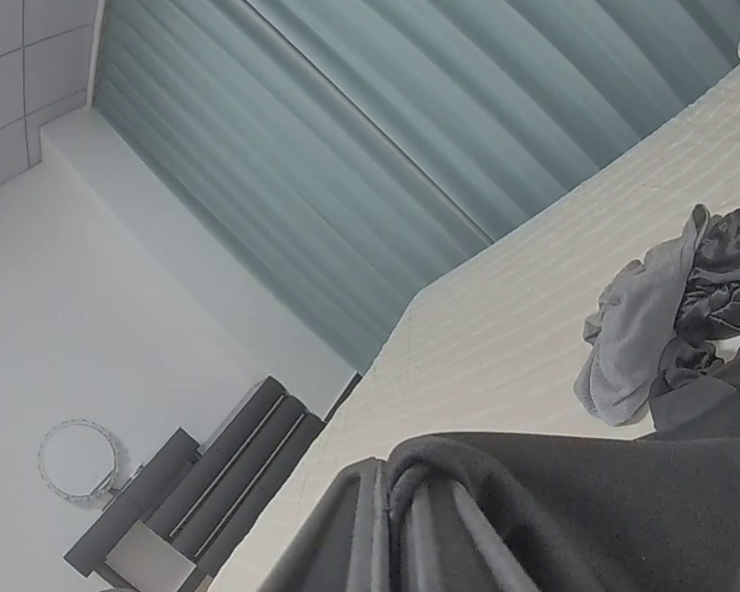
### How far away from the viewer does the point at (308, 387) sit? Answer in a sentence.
The camera is 3.07 m from the point at (308, 387).

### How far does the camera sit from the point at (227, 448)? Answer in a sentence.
That's 2.65 m.

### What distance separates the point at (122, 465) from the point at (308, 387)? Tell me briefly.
Looks like 1.30 m.

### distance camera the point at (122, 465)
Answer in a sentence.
That's 2.57 m.

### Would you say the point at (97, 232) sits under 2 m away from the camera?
no

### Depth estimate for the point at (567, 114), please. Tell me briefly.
Estimated at 1.46 m.

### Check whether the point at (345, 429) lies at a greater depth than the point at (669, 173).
yes

